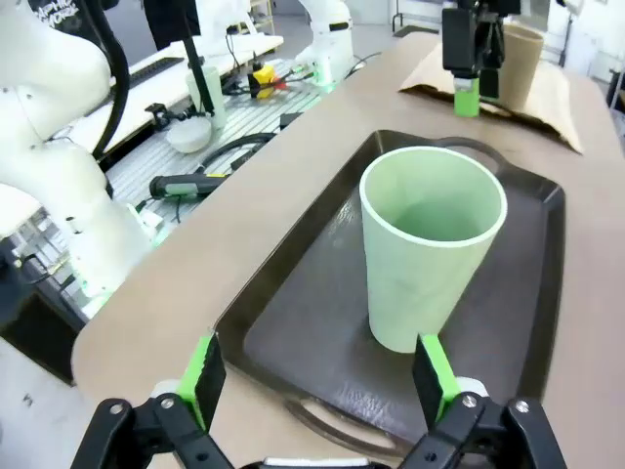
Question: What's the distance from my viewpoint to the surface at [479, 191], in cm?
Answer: 21.4

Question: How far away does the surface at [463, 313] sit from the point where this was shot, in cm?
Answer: 31.8

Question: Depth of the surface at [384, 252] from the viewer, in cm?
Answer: 20.0

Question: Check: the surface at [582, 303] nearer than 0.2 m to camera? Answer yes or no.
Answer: No.

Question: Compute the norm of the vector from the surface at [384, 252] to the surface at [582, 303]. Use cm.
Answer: 28.0

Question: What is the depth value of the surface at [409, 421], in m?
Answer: 0.258

